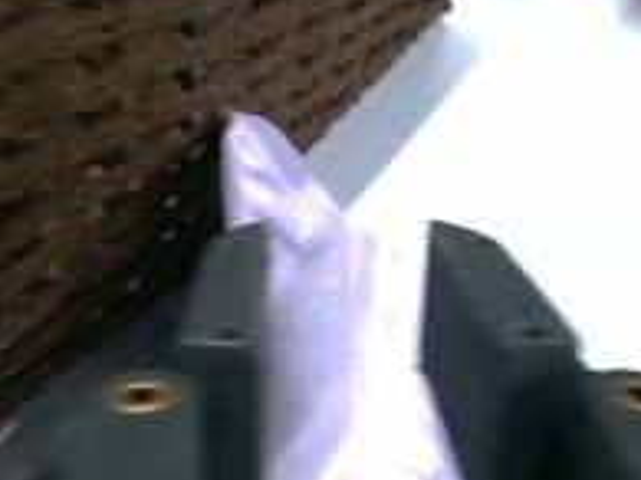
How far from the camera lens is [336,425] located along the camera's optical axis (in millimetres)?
173

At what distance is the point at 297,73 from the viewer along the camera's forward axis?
0.196 m

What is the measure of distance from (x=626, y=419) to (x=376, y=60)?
0.696 ft

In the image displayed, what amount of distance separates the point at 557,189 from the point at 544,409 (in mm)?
201

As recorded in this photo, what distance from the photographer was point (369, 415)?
0.585ft

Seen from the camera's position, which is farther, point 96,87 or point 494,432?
point 96,87

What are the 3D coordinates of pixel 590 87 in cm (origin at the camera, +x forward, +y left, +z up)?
(31.5, -11.5, 6.6)

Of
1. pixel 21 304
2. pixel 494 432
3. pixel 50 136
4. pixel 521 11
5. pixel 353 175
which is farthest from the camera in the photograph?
pixel 521 11

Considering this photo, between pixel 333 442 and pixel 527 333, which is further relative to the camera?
pixel 333 442

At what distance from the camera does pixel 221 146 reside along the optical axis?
17.5cm

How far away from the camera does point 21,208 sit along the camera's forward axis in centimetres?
11.6

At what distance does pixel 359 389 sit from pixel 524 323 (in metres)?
0.104

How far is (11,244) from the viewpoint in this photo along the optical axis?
0.120 meters

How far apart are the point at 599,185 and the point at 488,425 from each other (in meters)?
0.214

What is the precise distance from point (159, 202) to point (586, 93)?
0.718 feet

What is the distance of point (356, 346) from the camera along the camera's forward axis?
18.7 cm

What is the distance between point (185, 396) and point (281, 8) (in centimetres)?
11.8

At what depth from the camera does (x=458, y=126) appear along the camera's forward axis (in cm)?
27.5

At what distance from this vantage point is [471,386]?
0.283 ft

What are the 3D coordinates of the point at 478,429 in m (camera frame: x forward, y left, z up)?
(0.085, -0.018, -0.022)

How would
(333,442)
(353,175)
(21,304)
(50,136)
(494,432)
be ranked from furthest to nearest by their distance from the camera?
1. (353,175)
2. (333,442)
3. (21,304)
4. (50,136)
5. (494,432)

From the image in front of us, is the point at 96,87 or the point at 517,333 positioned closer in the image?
the point at 517,333

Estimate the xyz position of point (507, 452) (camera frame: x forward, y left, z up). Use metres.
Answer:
(0.080, -0.020, -0.023)
